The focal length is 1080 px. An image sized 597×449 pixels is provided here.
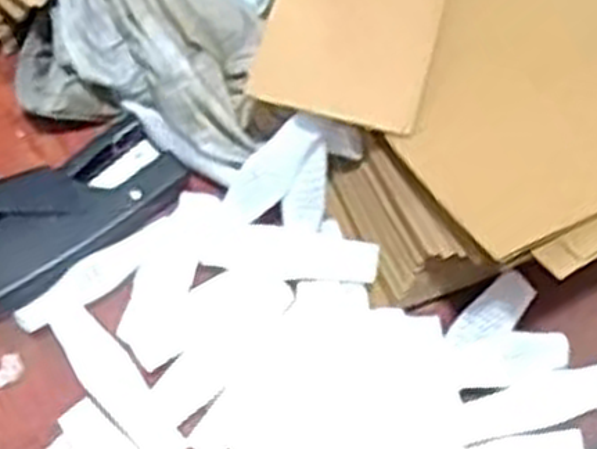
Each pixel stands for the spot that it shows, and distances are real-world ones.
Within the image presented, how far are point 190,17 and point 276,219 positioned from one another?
0.12 metres

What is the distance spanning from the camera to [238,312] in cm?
54.2

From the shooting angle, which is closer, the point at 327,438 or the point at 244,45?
the point at 327,438

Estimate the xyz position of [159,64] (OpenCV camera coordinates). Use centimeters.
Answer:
(-7.1, -8.2, 55.7)

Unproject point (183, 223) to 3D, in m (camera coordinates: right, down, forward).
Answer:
(-0.059, 0.000, 0.562)

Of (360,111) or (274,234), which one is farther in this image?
(274,234)

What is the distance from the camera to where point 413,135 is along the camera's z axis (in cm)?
49.8

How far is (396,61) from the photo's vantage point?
514 mm

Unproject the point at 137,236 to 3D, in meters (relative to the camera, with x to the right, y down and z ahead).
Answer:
(-0.083, 0.006, 0.563)

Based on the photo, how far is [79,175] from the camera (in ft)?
1.86

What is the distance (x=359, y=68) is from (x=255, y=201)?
0.295ft

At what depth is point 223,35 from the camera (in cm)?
59.4

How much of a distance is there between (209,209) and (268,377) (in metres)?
0.09

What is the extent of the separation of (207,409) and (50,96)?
0.18 meters

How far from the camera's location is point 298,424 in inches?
20.62

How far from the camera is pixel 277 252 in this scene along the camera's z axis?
21.62 inches

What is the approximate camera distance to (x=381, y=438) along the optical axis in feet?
1.72

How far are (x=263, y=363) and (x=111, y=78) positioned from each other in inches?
6.69

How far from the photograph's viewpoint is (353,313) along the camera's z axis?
1.772 ft

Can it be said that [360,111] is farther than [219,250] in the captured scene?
No

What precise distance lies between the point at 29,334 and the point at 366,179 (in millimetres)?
188
